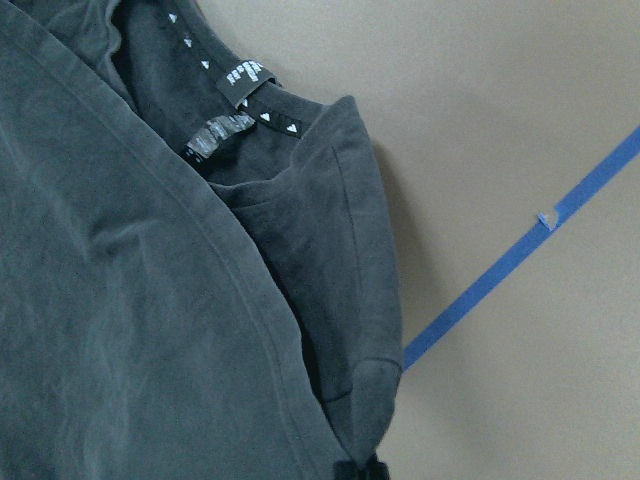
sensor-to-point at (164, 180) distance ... 29.9 centimetres
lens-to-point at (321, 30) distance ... 28.3 centimetres
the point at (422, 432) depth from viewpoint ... 28.4 centimetres
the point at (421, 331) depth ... 27.9 centimetres
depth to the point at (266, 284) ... 26.4 centimetres
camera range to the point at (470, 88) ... 26.4 centimetres
